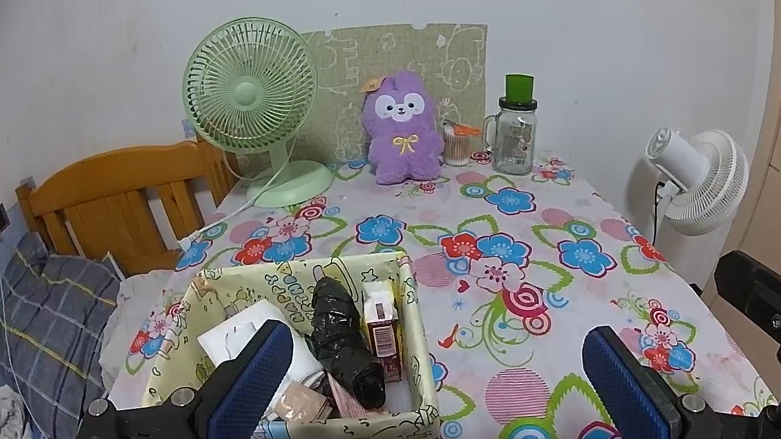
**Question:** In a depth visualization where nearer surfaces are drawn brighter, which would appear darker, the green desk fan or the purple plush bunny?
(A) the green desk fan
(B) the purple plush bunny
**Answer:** B

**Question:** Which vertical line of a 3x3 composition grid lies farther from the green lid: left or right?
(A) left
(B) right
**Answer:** A

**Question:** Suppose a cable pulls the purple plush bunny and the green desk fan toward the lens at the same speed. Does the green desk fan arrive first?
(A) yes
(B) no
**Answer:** A

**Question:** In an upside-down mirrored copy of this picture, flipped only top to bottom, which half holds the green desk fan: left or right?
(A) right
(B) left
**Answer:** B

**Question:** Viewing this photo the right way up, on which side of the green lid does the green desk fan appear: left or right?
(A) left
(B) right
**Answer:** A

